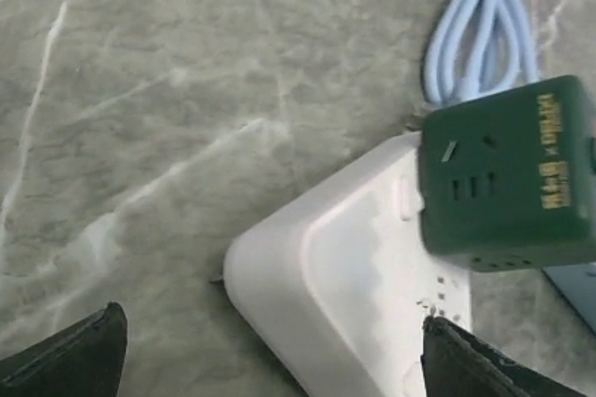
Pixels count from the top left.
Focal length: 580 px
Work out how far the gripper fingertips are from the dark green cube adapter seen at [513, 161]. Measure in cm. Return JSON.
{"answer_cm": 10.2}

